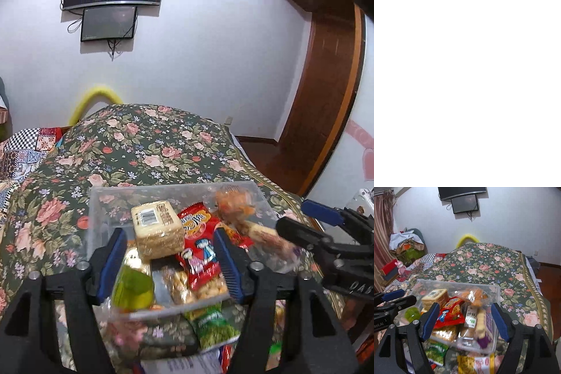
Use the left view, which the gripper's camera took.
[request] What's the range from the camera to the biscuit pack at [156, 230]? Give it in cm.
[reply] About 18.6 cm.
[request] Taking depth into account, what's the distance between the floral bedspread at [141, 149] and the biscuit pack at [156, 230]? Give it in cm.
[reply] About 36.0 cm.
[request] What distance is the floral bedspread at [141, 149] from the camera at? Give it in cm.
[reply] About 49.6 cm.
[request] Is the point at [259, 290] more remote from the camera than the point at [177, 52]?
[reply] No.
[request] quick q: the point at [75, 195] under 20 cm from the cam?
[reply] No.
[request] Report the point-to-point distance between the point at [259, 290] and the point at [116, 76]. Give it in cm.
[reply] About 150.5 cm.
